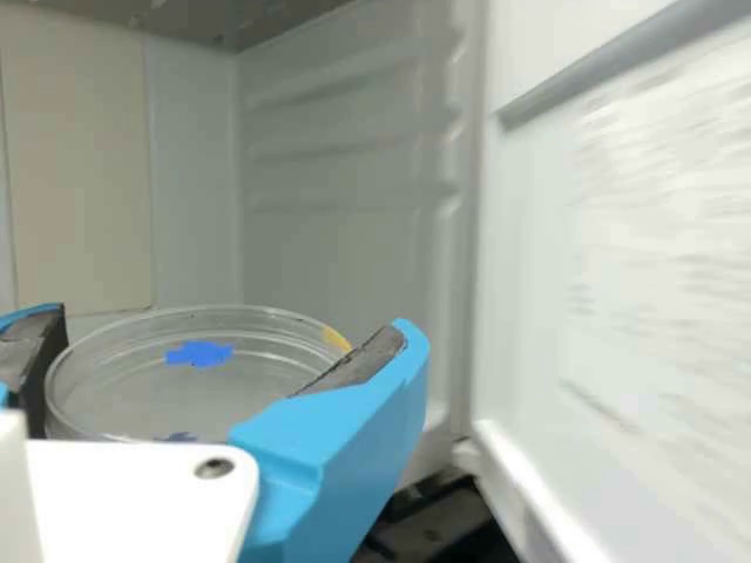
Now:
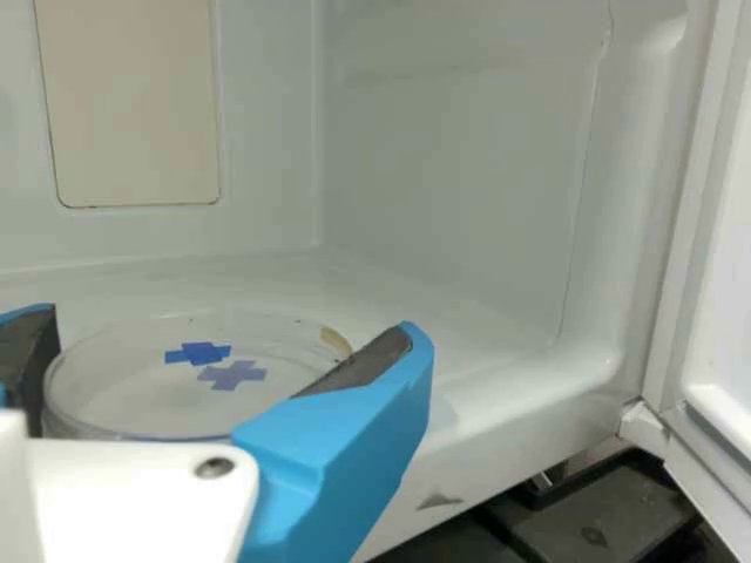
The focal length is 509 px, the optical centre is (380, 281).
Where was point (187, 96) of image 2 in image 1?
[125, 223]
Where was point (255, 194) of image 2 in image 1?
[182, 295]
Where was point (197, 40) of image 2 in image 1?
[134, 180]
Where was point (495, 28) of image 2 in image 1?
[356, 186]
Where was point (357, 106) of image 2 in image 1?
[265, 226]
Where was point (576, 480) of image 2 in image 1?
[425, 500]
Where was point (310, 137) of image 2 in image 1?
[228, 247]
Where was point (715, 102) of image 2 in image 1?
[475, 248]
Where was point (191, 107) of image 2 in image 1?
[129, 231]
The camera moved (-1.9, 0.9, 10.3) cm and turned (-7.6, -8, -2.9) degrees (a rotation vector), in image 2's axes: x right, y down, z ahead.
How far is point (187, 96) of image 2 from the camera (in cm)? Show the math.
Same point in image 1: (125, 223)
Lens distortion: small
With the camera's turn undone = (125, 223) rotated by (7.6, 8, 2.9) degrees = (208, 148)
Parallax in y = 148 − 96 = 52 px
Pixels from centre = 148 − 281 = -133 px
Depth = (focal length × move down − pixels from centre × move ahead) ÷ parallax = (509 × 0.9 − (-133) × 10.3) ÷ 52 = (458.1 − (-1369.9)) ÷ 52 = 1828 ÷ 52 = 35.2 cm
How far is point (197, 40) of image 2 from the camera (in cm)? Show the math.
Same point in image 1: (134, 180)
Lens distortion: small
With the camera's turn undone = (134, 180) rotated by (7.6, 8, 2.9) degrees = (216, 105)
Parallax in y = 105 − 40 = 65 px
Pixels from centre = 105 − 281 = -176 px
Depth = (focal length × move down − pixels from centre × move ahead) ÷ parallax = (509 × 0.9 − (-176) × 10.3) ÷ 65 = (458.1 − (-1812.8)) ÷ 65 = 2270.9 ÷ 65 = 34.9 cm
